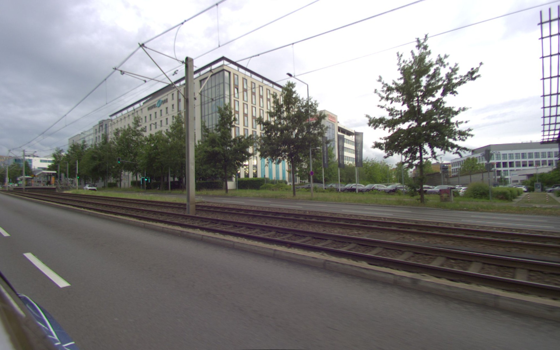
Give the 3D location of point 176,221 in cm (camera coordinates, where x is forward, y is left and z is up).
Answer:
(1173, 401, -186)

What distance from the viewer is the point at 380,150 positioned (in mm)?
23152

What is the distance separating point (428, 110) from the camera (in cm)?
2136

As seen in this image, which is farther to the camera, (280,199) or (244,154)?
(244,154)

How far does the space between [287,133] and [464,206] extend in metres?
15.1

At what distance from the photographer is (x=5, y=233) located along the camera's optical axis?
847 cm

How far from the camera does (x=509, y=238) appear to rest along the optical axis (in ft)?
25.8

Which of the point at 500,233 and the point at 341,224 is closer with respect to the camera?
the point at 500,233

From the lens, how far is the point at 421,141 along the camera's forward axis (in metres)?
18.9

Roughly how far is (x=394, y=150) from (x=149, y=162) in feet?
134

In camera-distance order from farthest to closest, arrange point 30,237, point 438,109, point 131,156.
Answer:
point 131,156 > point 438,109 > point 30,237

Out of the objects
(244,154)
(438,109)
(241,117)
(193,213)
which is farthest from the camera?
(241,117)

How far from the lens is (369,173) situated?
239ft

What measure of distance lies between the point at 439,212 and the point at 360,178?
56.6 m

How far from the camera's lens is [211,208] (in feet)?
55.2

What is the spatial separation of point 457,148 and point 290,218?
15793 mm

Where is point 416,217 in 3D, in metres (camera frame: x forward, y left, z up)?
(13.38, -6.50, -1.94)

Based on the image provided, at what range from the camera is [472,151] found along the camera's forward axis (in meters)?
21.1

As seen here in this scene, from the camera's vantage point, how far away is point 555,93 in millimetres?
32076

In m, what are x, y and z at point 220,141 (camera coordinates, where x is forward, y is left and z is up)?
(37.43, 7.16, 4.07)

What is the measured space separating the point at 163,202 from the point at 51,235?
12.8m

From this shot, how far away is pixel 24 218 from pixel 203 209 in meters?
7.99

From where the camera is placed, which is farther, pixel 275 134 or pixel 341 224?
pixel 275 134
